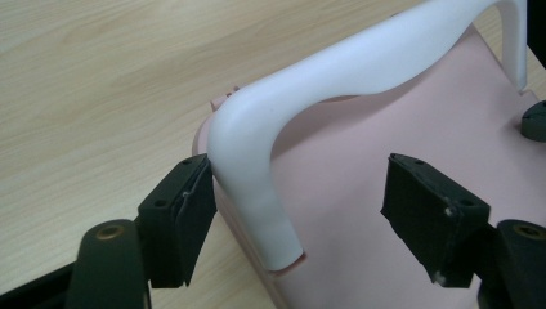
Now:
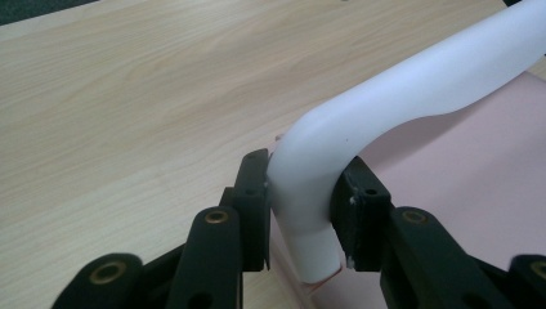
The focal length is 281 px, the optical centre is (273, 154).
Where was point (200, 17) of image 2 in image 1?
out of view
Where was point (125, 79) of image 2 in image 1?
[62, 42]
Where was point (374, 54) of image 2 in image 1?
[344, 20]
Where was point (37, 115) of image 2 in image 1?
out of view
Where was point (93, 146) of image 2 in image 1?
[23, 118]
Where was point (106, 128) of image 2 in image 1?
[39, 98]
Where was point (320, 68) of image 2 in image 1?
[287, 33]
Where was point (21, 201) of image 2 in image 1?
out of view
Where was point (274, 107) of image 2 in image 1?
[239, 74]
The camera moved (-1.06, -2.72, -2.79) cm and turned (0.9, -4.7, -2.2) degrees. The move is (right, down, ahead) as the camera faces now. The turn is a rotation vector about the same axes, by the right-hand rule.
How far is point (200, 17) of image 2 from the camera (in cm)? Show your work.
Same point in image 1: out of view, so can't triangulate
Estimated depth ≈ 35.3 cm
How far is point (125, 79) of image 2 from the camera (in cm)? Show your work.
Same point in image 1: (62, 42)
Lens distortion: small
With the camera's turn undone = (62, 42) rotated by (-0.9, 4.7, 2.2) degrees = (101, 46)
Shift in y = 46 - 79 = -33 px
Pixels from centre = 46 - 154 = -108 px
Depth = (focal length × move down - pixels from centre × move ahead) / shift = (281 × (-2.72) - (-108) × (-2.79)) / (-33) = (-764.32 - 301.32) / (-33) = -1065.64 / (-33) = 32.3 cm
